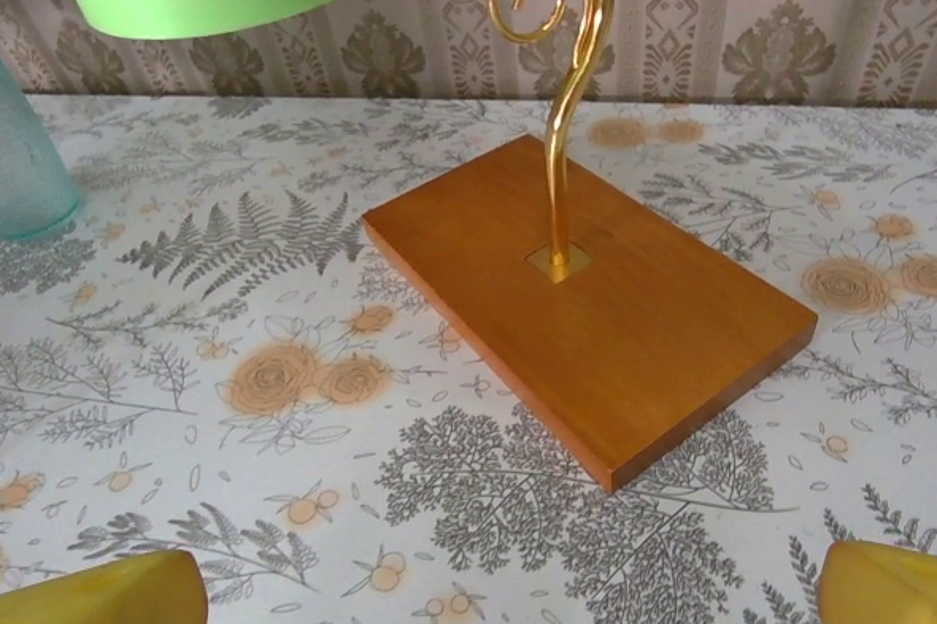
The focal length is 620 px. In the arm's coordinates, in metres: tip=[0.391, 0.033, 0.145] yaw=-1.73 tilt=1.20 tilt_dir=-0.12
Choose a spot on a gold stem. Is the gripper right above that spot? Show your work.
Gold stem: at (561, 119)
Spot straight below the gripper: below the picture
Offset right in the picture ≈ 0.021 m
Offset up in the picture ≈ 0.201 m
Picture right, in the arm's axes = (cos(yaw), sin(yaw)) = (cos(-1.73), sin(-1.73)) = (-0.159, -0.987)
Picture up, in the arm's axes = (-sin(yaw), cos(yaw)) = (0.987, -0.159)
Move = offset right × picture right + offset up × picture up = 0.021 × (-0.159, -0.987) + 0.201 × (0.987, -0.159) = (0.195, -0.053) m
New position = tip + move = (0.391, 0.033) + (0.195, -0.053) = (0.586, -0.020) m
Distance to move = √(0.195² + (-0.053)²) = 0.202 m
Lined up (within 0.02 m)? 0.202 ≥ 0.02, so no
